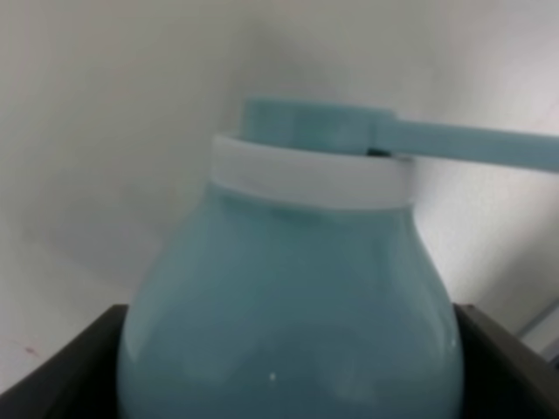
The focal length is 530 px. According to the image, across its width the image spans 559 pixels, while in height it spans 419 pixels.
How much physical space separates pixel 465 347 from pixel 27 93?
0.127 metres

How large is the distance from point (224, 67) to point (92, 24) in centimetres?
3.5

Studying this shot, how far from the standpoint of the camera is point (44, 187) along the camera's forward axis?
0.157 meters

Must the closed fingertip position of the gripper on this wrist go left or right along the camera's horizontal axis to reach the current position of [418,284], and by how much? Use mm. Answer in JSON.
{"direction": "right", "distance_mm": 38}

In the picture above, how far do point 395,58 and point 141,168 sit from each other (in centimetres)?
7.5

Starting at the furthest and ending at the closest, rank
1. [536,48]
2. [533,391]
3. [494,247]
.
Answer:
1. [494,247]
2. [536,48]
3. [533,391]

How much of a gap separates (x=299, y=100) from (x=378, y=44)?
2.4 centimetres

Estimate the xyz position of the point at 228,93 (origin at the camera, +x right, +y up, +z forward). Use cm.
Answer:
(-1.4, 3.1, 14.2)

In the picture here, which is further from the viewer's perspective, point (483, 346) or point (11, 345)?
point (11, 345)

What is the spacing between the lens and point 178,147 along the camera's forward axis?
0.488 ft

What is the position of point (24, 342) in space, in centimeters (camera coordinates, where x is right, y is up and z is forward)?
(-8.6, -4.4, 17.9)

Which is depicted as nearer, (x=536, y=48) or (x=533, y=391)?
(x=533, y=391)

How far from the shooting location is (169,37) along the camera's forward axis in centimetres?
13.8

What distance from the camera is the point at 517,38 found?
0.130 meters

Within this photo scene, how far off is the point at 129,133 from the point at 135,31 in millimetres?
27

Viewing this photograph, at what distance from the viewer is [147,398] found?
0.289 feet

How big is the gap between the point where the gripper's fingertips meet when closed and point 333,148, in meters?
0.057

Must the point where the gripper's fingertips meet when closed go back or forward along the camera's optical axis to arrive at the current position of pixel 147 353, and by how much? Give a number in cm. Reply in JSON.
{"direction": "back", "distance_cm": 3.0}

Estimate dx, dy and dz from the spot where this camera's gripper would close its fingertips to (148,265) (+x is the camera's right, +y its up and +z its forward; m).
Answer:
(-0.043, 0.013, 0.044)

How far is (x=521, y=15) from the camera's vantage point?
128mm

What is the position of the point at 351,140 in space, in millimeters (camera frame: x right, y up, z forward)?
(20, 20, 150)

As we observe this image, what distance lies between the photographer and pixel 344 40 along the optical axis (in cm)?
13.5

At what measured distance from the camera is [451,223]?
151 millimetres

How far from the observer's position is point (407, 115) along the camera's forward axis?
14.0 cm

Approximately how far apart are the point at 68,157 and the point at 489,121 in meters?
0.115

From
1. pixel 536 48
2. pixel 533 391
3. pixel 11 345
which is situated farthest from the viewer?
pixel 11 345

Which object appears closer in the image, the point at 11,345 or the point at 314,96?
the point at 314,96
